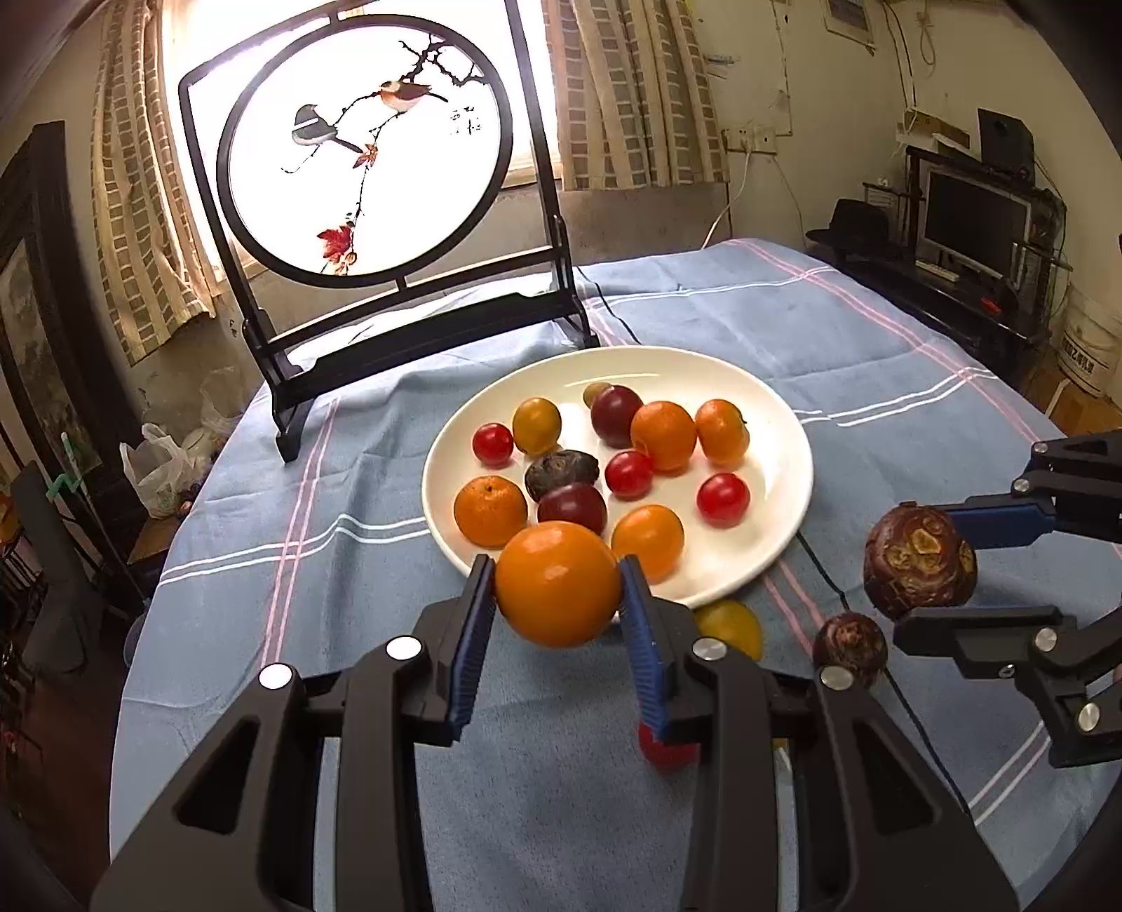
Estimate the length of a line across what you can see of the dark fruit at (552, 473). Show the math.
True size: about 4.7 cm
Opposite edges: (525, 482), (596, 460)
Size in pixels = sqrt((596 - 525)^2 + (482 - 460)^2) = 74 px
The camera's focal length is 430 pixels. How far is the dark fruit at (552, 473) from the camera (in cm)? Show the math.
Depth = focal length * true size / size in pixels = 430 * 4.7 / 74 = 27.3 cm
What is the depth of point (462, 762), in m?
0.162
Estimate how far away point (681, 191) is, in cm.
98.1
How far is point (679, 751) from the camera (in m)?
0.138
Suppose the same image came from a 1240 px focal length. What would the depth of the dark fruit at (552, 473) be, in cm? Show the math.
Depth = focal length * true size / size in pixels = 1240 * 4.7 / 74 = 78.8 cm
